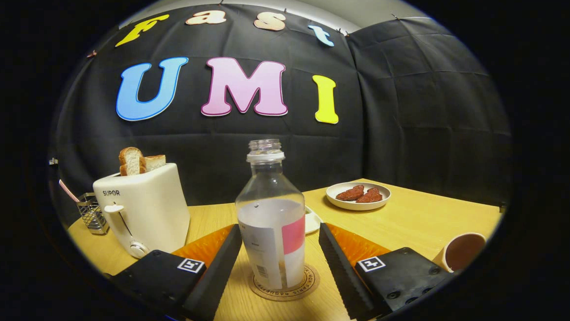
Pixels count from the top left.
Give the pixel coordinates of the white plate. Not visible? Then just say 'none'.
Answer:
358,195
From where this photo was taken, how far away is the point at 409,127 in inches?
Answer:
~30.4 inches
